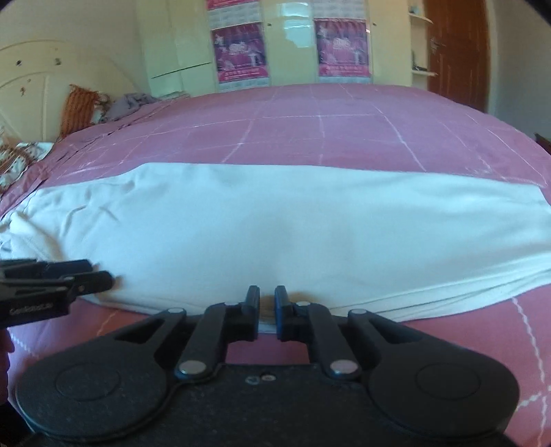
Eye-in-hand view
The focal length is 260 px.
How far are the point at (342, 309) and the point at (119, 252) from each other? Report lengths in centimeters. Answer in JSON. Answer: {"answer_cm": 20}
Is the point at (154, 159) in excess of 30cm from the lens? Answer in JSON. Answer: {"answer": true}
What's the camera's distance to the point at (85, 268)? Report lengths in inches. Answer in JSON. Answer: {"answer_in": 7}
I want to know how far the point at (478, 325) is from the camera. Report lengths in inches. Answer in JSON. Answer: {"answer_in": 5}
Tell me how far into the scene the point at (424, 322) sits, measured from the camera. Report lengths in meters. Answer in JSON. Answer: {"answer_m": 0.13}
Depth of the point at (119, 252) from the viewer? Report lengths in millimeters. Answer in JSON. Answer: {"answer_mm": 216}
